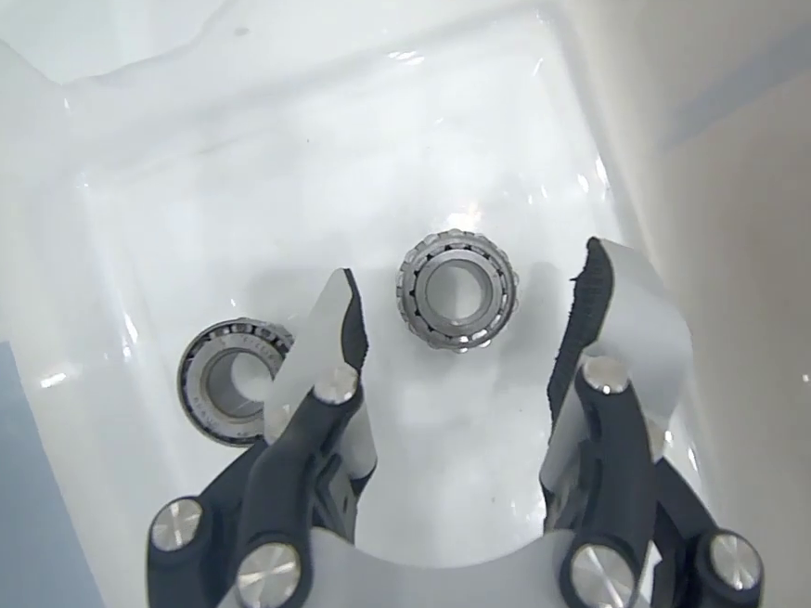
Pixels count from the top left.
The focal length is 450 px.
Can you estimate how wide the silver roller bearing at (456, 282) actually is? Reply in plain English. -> The silver roller bearing at (456, 282): about 1.4 in.
